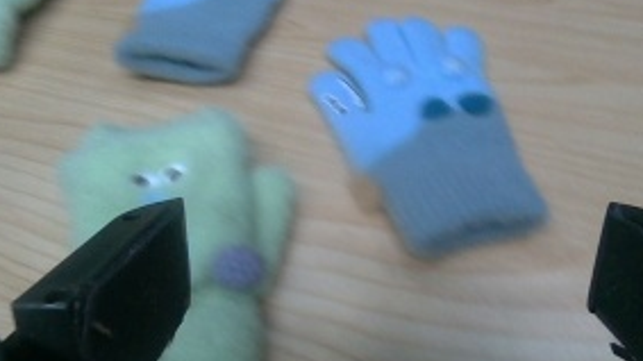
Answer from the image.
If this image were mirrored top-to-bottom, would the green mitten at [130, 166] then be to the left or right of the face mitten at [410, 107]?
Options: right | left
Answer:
left
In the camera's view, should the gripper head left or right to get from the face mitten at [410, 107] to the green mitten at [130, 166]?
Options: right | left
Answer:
left
